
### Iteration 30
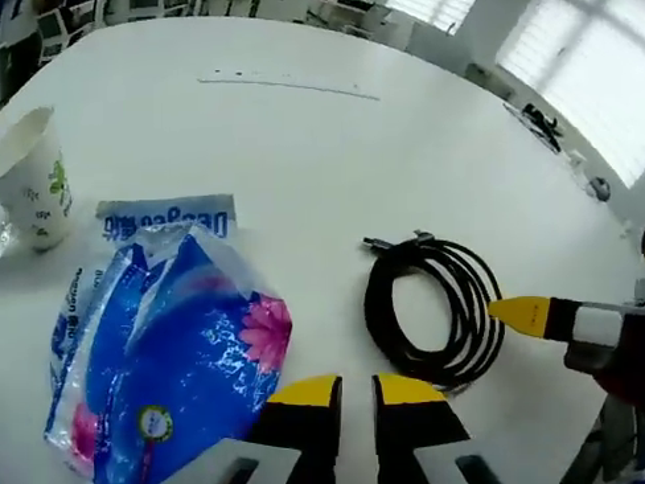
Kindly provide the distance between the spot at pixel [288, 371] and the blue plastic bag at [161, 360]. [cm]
7.0 cm.

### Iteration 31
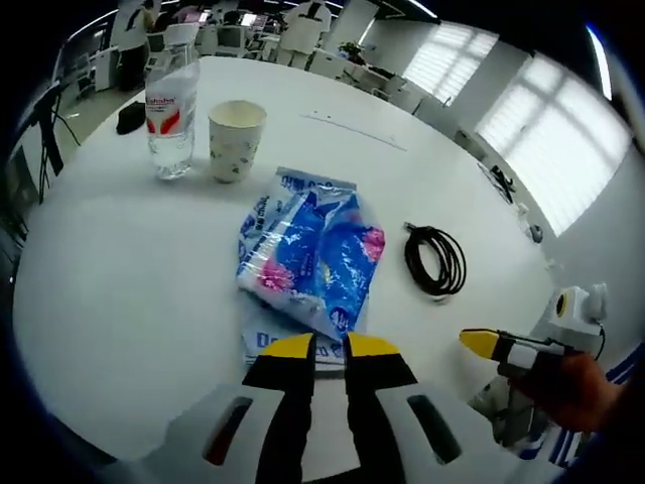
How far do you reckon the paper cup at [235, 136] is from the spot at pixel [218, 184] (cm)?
7.1 cm.

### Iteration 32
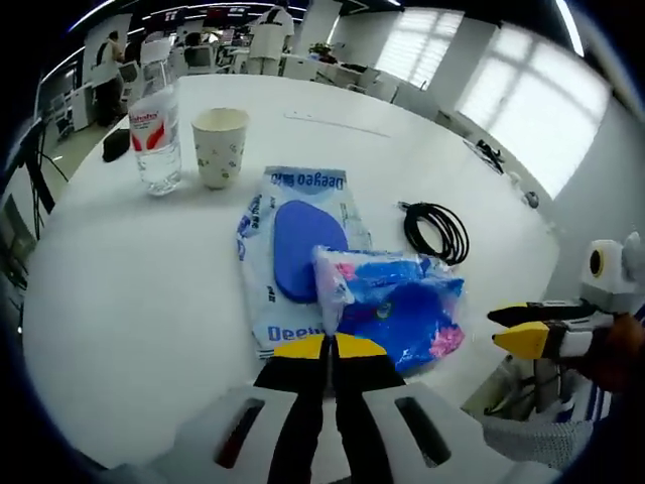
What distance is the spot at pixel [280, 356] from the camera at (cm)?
8.3 cm.
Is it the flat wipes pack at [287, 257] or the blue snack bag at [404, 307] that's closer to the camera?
The blue snack bag.
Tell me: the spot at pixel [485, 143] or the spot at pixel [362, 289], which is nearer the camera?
The spot at pixel [362, 289].
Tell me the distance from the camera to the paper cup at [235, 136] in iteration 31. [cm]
17.1 cm.

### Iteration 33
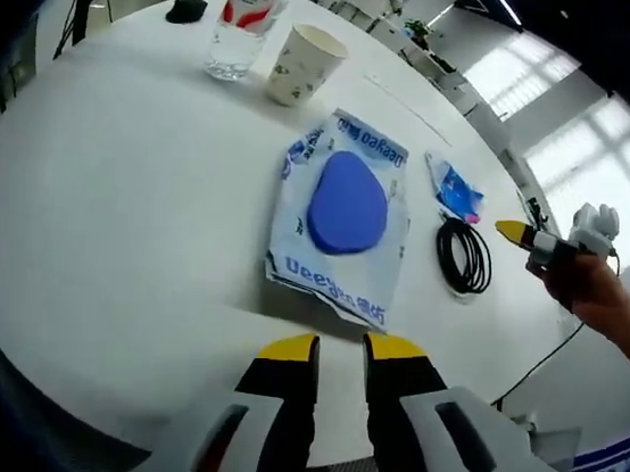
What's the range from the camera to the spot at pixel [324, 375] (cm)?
14.1 cm.
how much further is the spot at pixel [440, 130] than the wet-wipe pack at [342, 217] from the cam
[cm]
32.6 cm.
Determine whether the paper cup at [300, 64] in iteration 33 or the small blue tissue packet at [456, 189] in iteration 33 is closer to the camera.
The paper cup.
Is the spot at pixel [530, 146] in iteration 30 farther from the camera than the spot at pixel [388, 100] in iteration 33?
Yes.

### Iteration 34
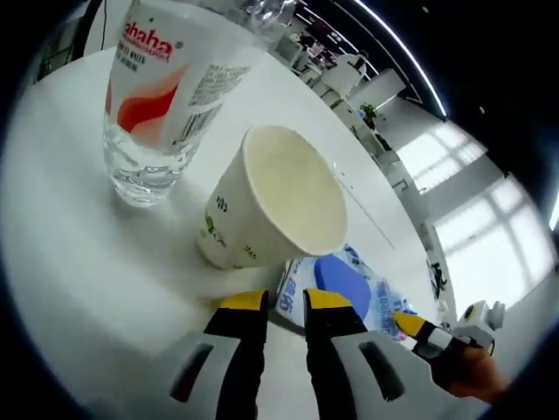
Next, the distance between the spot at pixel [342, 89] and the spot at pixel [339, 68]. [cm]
31.7 cm.
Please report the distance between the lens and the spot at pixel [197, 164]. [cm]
14.4 cm.
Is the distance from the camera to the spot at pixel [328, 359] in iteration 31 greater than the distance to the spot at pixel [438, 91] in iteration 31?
No.
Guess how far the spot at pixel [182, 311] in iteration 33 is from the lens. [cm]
11.8 cm.
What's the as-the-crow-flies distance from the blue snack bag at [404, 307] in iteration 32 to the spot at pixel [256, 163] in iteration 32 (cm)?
25.8 cm.
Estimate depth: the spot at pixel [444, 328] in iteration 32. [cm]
15.6 cm.
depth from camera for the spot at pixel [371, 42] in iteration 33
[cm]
63.9 cm.
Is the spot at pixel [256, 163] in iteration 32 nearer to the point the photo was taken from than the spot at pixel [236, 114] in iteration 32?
No.
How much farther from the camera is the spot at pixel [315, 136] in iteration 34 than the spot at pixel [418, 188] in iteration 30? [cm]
9.9 cm.
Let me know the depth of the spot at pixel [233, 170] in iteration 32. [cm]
21.5 cm.
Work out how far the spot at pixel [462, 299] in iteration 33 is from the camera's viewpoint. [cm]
25.8 cm.
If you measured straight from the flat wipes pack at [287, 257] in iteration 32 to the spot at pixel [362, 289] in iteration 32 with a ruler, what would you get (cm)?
8.1 cm.
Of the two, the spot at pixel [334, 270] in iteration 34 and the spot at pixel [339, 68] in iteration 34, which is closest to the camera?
The spot at pixel [334, 270] in iteration 34.
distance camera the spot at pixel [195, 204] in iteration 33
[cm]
14.5 cm.
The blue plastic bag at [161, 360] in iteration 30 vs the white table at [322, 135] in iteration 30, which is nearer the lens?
The blue plastic bag.
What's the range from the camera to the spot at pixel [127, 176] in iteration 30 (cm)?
18.8 cm.
